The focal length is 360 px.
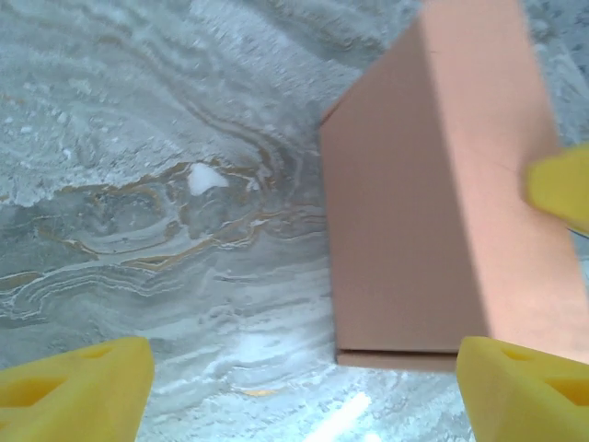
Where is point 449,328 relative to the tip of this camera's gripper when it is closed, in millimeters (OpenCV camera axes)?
(54, 4, 39)

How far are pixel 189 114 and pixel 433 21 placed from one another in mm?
132

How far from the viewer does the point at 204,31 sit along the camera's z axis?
0.743 ft

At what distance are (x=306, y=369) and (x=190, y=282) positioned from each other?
0.076 m

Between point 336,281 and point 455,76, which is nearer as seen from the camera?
point 455,76

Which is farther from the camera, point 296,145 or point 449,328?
point 296,145

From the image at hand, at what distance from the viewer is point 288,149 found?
22.9cm

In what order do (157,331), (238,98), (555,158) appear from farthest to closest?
(238,98) → (157,331) → (555,158)

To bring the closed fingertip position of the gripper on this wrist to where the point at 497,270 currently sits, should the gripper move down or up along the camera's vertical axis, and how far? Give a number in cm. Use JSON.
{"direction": "up", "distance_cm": 1.8}

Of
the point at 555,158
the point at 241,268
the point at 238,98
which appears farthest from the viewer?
the point at 238,98

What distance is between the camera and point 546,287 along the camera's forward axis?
0.123m

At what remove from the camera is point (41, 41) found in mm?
178

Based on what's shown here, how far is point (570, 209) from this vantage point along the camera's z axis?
0.396 feet

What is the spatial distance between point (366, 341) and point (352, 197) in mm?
75

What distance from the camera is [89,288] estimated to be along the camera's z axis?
0.156 meters

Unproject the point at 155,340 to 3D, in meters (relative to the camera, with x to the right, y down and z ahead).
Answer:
(-0.065, 0.053, 0.162)

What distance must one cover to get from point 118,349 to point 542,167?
0.145 meters

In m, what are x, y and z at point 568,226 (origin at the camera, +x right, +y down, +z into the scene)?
(0.098, 0.002, 0.130)

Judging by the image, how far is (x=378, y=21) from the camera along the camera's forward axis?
318 millimetres

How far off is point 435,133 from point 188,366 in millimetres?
147

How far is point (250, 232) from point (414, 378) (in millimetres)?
135

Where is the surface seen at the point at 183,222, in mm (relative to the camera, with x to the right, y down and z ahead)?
(-59, 0, 184)

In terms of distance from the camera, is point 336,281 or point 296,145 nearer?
point 336,281

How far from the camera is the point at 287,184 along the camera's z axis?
221mm

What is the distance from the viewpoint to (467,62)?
0.145 meters

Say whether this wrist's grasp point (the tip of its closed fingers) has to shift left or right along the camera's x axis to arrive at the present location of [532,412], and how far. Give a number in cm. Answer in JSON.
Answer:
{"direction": "right", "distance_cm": 4.1}

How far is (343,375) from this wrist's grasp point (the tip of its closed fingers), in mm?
120
